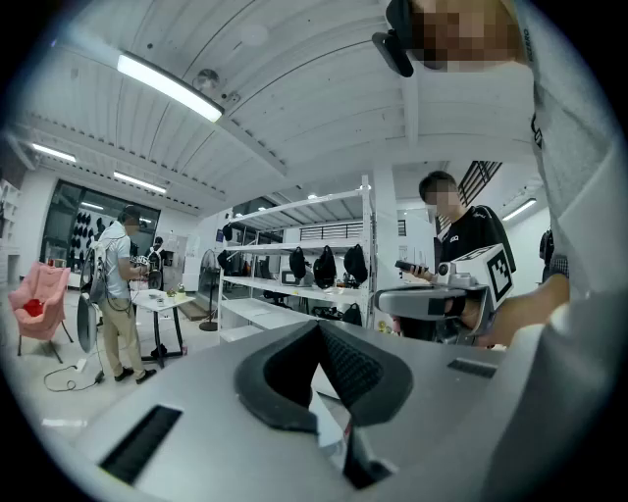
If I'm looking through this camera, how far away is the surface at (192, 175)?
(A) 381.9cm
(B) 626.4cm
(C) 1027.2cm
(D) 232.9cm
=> D
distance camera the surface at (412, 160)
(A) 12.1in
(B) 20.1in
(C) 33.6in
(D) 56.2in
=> D
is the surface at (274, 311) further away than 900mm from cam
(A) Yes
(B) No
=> A
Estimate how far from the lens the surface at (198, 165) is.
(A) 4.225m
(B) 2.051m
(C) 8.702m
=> B
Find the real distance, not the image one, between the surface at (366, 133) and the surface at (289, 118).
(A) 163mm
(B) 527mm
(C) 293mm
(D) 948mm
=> D
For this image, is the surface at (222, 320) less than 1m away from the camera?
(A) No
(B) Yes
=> A
